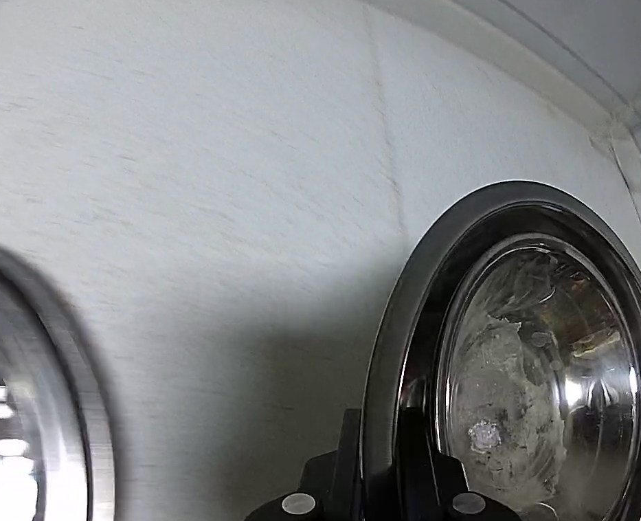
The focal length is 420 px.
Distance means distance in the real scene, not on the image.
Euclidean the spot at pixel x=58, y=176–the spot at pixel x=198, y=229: 9.5 cm
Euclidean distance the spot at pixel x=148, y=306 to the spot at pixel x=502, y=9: 52.0 cm
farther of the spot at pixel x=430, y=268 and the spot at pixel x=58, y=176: the spot at pixel x=58, y=176
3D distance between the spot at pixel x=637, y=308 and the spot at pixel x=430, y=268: 14.3 cm
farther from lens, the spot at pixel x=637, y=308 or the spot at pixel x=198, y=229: the spot at pixel x=198, y=229
